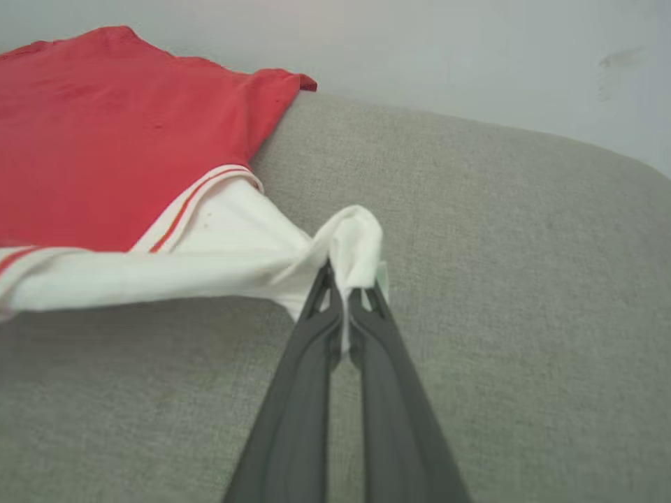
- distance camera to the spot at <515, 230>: 0.22 m
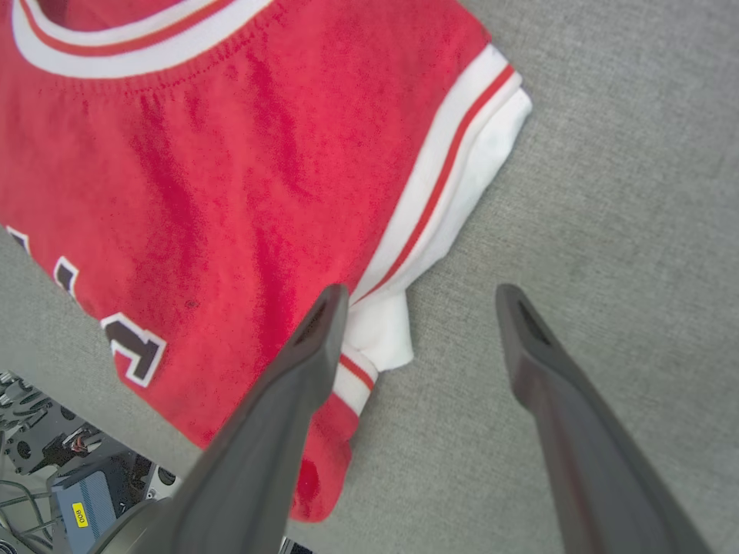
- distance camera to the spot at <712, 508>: 0.13 m
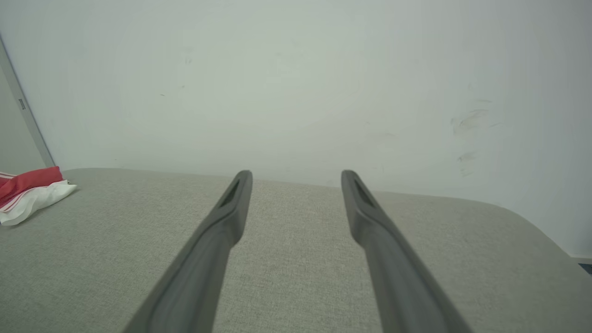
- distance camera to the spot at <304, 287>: 0.25 m
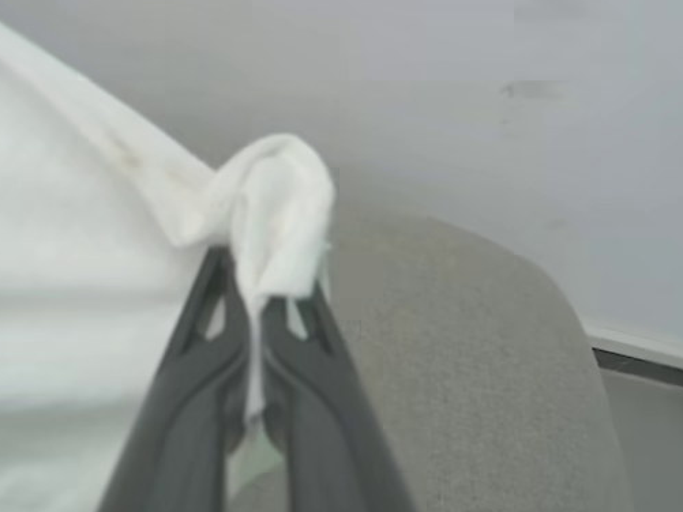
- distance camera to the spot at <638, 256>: 0.75 m
